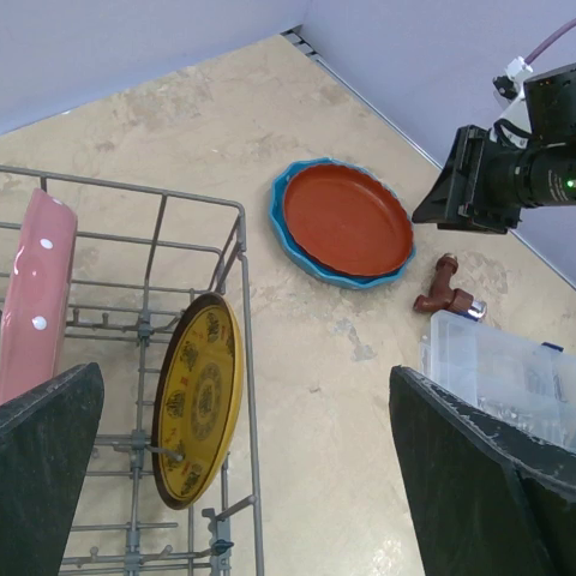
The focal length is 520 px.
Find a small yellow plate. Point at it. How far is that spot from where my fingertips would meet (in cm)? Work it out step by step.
Where the fingertips would meet: pixel (243, 376), depth ≈ 14.8 cm
Small yellow plate: pixel (197, 405), depth ≈ 39.2 cm
Forward = object depth - fingertip depth = 39.2 - 14.8 = 24.4 cm
Right of the fingertips ≈ -4.7 cm
Down from the fingertips ≈ 6.2 cm
Total distance = sqrt(forward^2 + right^2 + down^2) = sqrt(24.4^2 + (-4.7)^2 + 6.2^2) = 25.6 cm
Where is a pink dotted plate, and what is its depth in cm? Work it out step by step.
Pixel: (41, 267)
Edge pixels: (6, 296), (66, 304)
Size in the image = sqrt((66 - 6)^2 + (304 - 296)^2) = 61 px
Physical size ≈ 2.9 cm
Distance from the camera = focal length * physical size / size in the image = 520 * 2.9 / 61 = 24.7 cm
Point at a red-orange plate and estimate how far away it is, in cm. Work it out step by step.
Pixel: (346, 216)
Edge pixels: (287, 191), (410, 252)
Size in the image = sqrt((410 - 287)^2 + (252 - 191)^2) = 137 px
Physical size ≈ 17.2 cm
Distance from the camera = focal length * physical size / size in the image = 520 * 17.2 / 137 = 65.3 cm
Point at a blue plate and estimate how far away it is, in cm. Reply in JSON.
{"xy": [317, 270], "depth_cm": 59.1}
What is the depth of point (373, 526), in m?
0.484
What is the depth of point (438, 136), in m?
0.838
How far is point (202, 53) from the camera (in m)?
0.752
